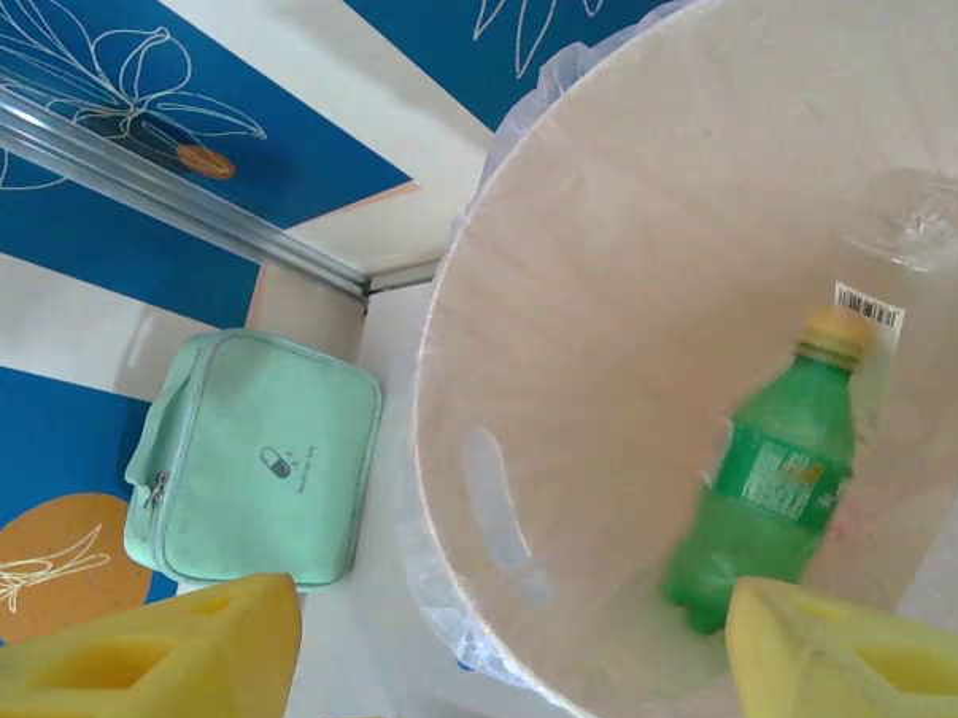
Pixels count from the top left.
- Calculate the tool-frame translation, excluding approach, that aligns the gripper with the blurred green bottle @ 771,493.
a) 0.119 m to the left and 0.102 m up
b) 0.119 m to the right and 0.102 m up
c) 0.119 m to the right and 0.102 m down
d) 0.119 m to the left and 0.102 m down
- c)
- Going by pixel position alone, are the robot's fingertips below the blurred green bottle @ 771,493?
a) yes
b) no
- a)
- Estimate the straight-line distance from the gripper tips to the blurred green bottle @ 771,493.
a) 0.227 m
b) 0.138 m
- a)
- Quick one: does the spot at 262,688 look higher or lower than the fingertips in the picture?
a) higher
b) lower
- b)
